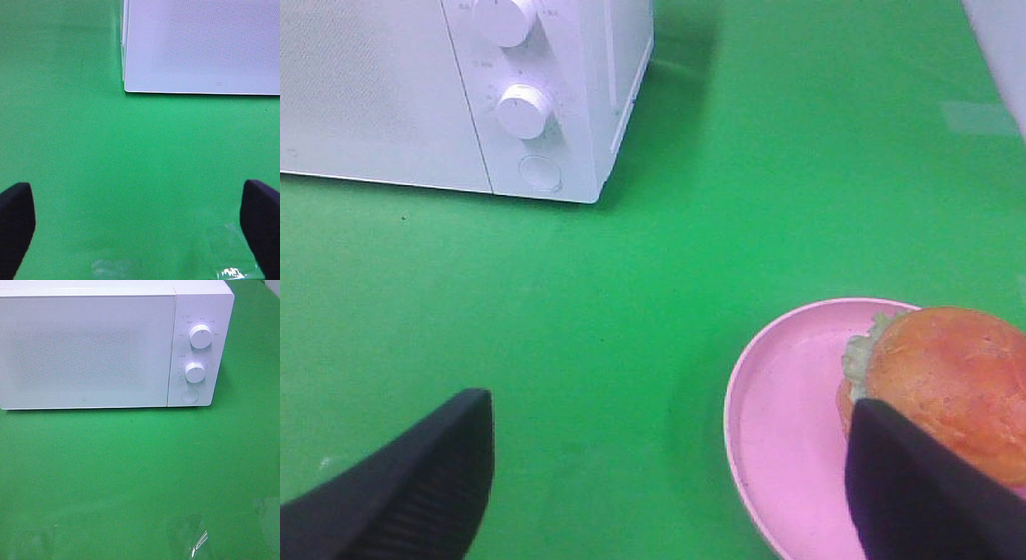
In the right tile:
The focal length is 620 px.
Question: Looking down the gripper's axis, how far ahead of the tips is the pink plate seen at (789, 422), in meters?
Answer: 0.240m

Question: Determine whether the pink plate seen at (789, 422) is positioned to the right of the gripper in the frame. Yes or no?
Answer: yes

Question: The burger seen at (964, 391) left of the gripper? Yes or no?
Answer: no

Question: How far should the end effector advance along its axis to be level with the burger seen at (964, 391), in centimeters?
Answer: 17.5cm

